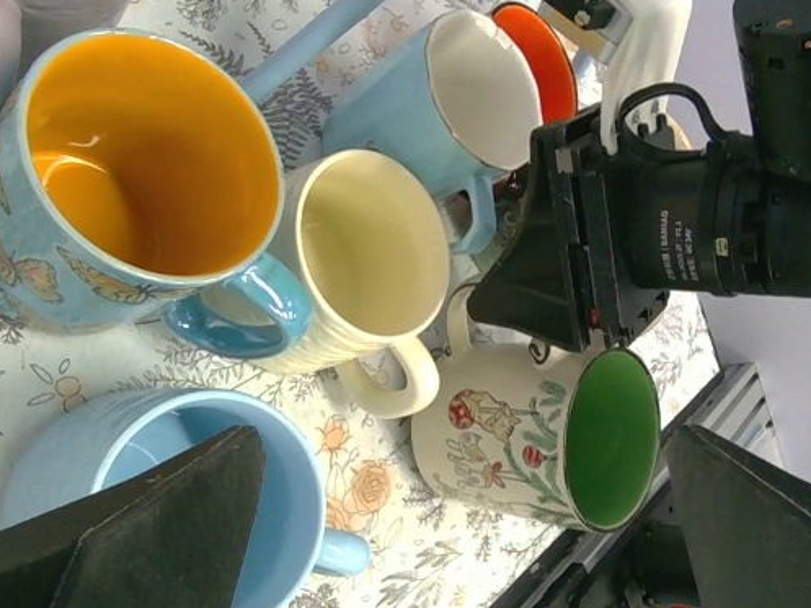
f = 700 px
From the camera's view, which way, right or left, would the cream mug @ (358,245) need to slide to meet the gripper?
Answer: right
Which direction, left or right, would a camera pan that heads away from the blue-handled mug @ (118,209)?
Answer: right
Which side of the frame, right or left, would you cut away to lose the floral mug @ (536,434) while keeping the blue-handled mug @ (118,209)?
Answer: right
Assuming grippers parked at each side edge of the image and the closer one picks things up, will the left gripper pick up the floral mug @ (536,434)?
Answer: no
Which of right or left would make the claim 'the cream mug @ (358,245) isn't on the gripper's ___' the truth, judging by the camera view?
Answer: right
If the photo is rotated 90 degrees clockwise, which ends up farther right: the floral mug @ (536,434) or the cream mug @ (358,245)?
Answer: the cream mug
